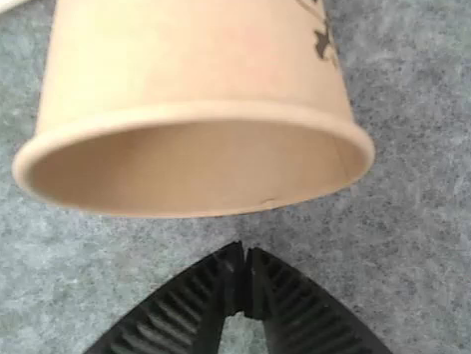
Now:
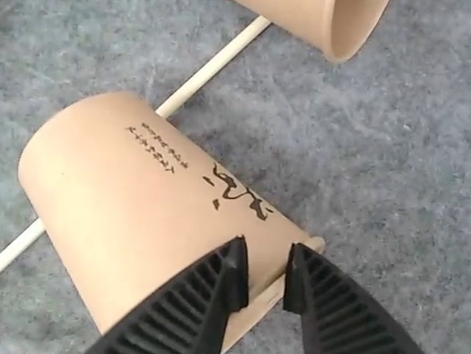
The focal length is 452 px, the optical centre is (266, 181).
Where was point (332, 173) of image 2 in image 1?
[395, 1]
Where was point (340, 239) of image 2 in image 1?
[384, 83]
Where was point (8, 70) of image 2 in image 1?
out of view
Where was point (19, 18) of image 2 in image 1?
out of view
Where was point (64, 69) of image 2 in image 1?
out of view
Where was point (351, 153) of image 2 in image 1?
out of view
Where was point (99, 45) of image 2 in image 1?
out of view
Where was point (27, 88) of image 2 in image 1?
out of view
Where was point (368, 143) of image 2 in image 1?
out of view
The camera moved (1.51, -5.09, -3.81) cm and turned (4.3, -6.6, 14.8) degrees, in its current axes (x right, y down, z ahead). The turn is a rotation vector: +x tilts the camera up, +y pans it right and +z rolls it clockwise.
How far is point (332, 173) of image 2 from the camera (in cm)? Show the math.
Match in image 1: (395, 1)
Lens distortion: small
Corrected for the turn = (395, 1) rotated by (-4.3, 6.6, -14.8) degrees = (401, 0)
Disparity in y = 0 - 173 = -173 px
Pixels from centre = 0 - 181 = -181 px
Depth = (focal length * move down - pixels from centre * move ahead) / disparity = (452 * (-5.09) - (-181) * (-3.81)) / (-173) = (-2300.68 - 689.61) / (-173) = -2990.29 / (-173) = 17.3 cm
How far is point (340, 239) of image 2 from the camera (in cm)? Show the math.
Match in image 1: (384, 83)
Lens distortion: small
Corrected for the turn = (384, 83) rotated by (-4.3, 6.6, -14.8) degrees = (413, 81)
Disparity in y = 81 - 239 = -158 px
Pixels from centre = 81 - 181 = -100 px
Depth = (focal length * move down - pixels from centre * move ahead) / disparity = (452 * (-5.09) - (-100) * (-3.81)) / (-158) = (-2300.68 - 381) / (-158) = -2681.68 / (-158) = 17.0 cm
